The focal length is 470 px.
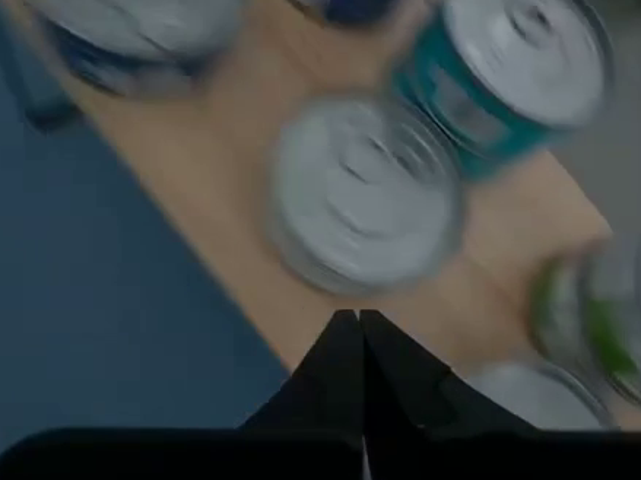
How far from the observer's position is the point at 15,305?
0.291m

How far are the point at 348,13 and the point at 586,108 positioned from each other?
11.8 centimetres

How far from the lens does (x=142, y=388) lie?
302 mm

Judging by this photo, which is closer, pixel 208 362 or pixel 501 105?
pixel 501 105

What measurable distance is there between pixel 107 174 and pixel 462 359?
264 mm

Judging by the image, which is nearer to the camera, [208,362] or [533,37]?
[533,37]

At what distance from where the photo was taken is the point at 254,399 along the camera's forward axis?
0.324 m

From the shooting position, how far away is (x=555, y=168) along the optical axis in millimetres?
272

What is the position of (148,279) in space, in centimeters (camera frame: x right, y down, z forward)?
(-11.8, 2.7, 32.2)

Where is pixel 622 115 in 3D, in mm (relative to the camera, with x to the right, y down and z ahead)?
(1152, -473, 1849)

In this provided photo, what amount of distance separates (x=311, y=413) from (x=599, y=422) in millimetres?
199

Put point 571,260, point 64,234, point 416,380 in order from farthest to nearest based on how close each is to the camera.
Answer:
point 64,234 → point 571,260 → point 416,380

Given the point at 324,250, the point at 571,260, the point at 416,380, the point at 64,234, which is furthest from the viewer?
the point at 64,234

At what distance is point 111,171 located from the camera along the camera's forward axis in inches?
13.17

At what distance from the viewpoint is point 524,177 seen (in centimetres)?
26.1

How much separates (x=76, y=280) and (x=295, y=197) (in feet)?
0.635

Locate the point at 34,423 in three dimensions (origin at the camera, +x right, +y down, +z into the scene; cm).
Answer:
(-17.2, 11.0, 27.7)

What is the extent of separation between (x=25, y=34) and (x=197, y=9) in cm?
7.5

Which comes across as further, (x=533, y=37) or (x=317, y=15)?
(x=317, y=15)

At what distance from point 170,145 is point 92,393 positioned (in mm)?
182

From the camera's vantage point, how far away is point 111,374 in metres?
0.298

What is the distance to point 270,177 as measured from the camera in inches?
8.32

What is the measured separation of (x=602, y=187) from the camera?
1.703m
